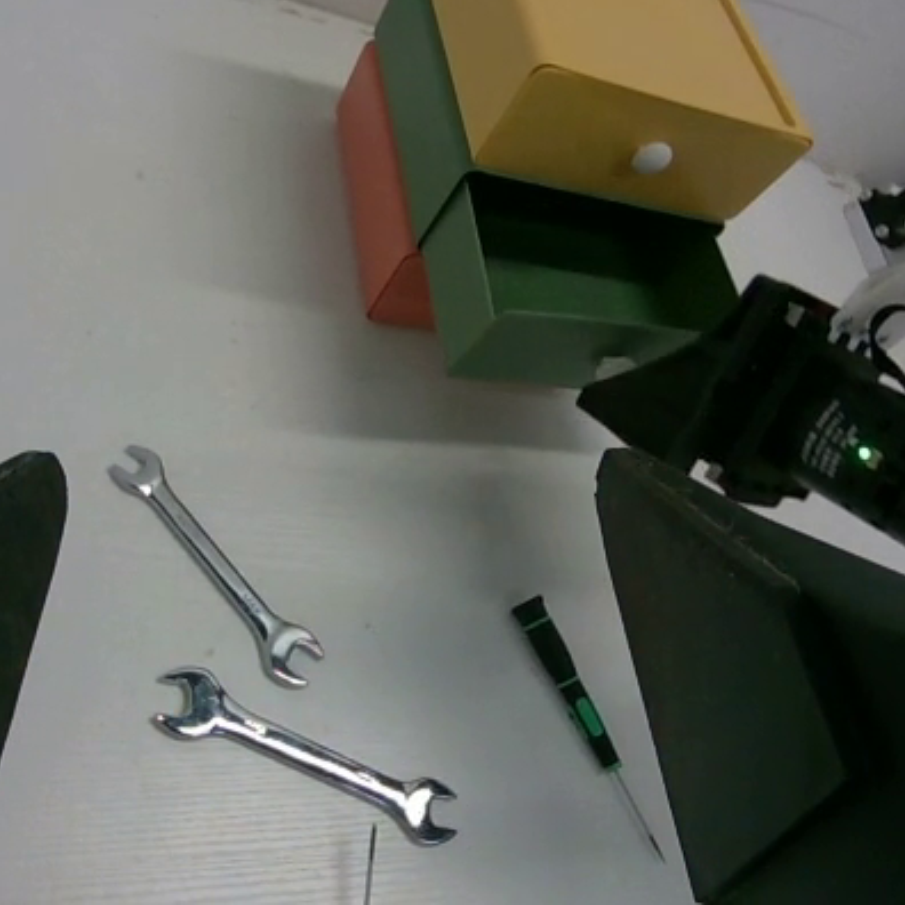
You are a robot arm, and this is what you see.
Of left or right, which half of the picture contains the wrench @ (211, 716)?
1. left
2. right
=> 1
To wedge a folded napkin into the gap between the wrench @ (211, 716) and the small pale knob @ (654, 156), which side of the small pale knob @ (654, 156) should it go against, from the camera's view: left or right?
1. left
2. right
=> 1
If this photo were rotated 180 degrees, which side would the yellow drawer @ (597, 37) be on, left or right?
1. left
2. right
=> 1
